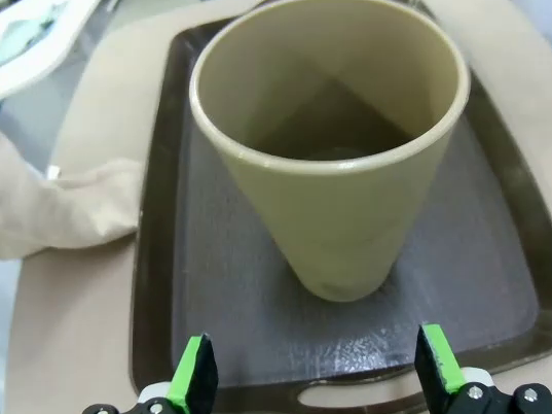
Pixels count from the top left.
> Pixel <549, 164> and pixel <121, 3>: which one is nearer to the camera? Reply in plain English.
Pixel <549, 164> is nearer the lens.
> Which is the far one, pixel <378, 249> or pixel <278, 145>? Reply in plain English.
Pixel <278, 145> sits farther back.
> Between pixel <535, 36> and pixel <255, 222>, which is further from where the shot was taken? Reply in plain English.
Pixel <535, 36> is further away.
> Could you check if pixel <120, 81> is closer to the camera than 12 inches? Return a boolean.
False
